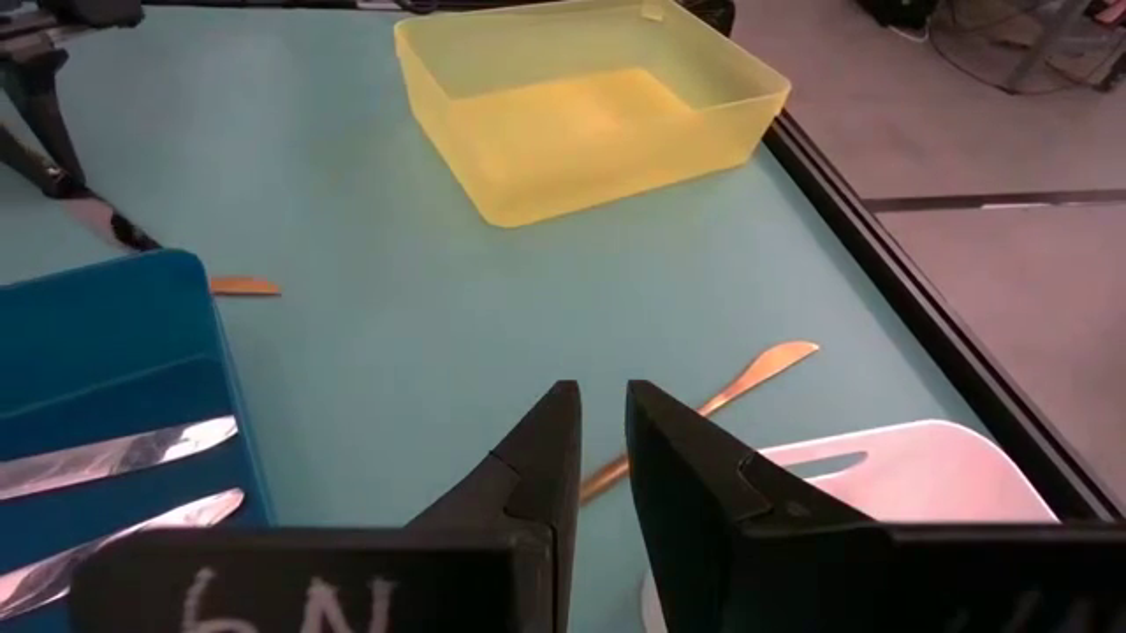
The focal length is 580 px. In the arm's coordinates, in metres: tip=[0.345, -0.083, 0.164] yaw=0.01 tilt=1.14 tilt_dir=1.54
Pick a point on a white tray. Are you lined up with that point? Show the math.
White tray: pixel (915, 475)
Where the gripper would land if lowered vertically: below the picture
Offset right in the picture: about 0.146 m
Offset up in the picture: about 0.053 m
Picture right, in the arm's axes = (cos(yaw), sin(yaw)) = (cos(0.01), sin(0.01)) = (1.000, 0.010)
Picture up, in the arm's axes = (-sin(yaw), cos(yaw)) = (-0.010, 1.000)
Move = offset right * picture right + offset up * picture up = 0.146 * (1.000, 0.010) + 0.053 * (-0.010, 1.000) = (0.145, 0.054) m
New position = tip + move = (0.345, -0.083) + (0.145, 0.054) = (0.490, -0.029) m
Distance to move = sqrt(0.145^2 + 0.054^2) = 0.155 m
Lined up (within 0.02 m)? 0.155 >= 0.02, so no
